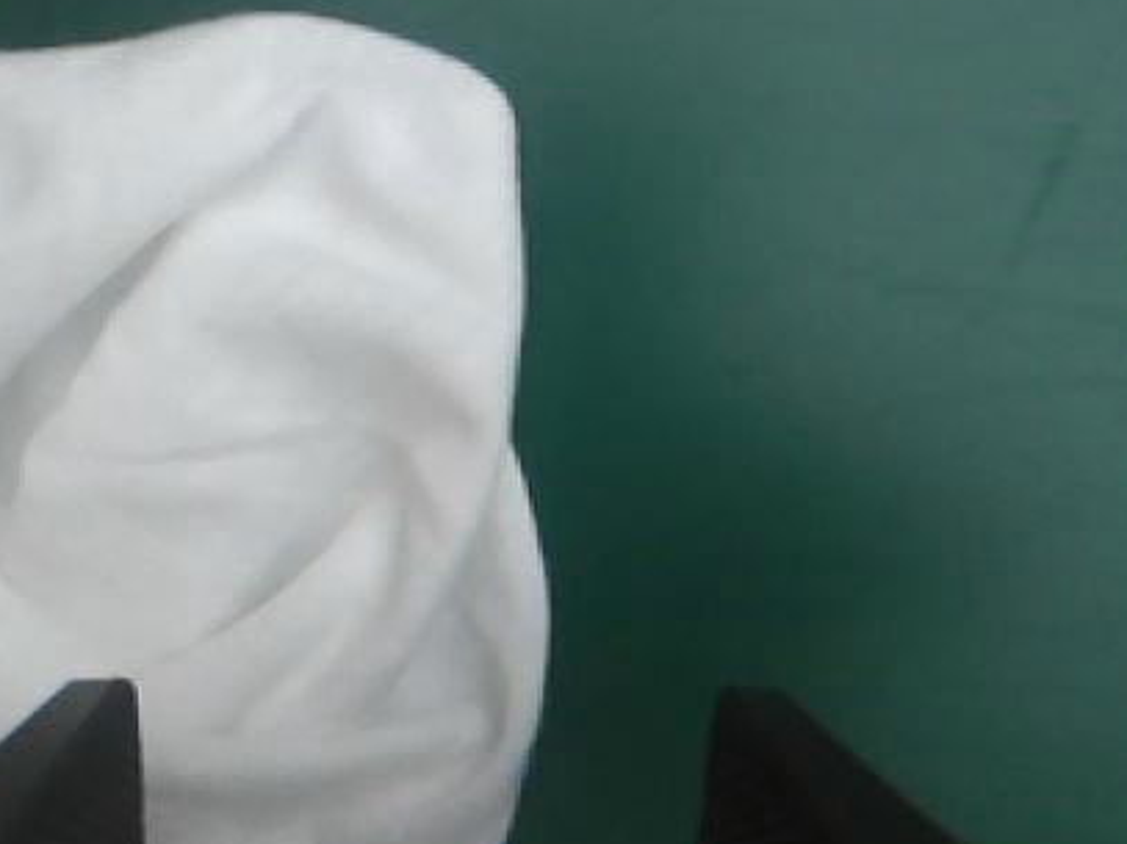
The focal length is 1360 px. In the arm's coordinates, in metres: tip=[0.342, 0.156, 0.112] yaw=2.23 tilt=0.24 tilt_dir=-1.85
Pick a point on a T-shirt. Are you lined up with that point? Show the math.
T-shirt: at (161, 460)
Spot straight below the gripper: (436, 733)
Gap right in the picture ≈ -0.027 m
Gap up in the picture ≈ 0.026 m
Picture right, in the arm's axes = (cos(yaw), sin(yaw)) = (cos(2.23), sin(2.23)) = (-0.612, 0.790)
Picture up, in the arm's axes = (-sin(yaw), cos(yaw)) = (-0.790, -0.612)
Move = gap right × picture right + gap up × picture up = -0.027 × (-0.612, 0.790) + 0.026 × (-0.790, -0.612) = (-0.004, -0.037) m
Goal = tip + move = (0.342, 0.156) + (-0.004, -0.037) = (0.338, 0.119) m
Distance to move = √((-0.004)² + (-0.037)²) = 0.037 m
Lined up (within 0.02 m)? 0.037 ≥ 0.02, so no
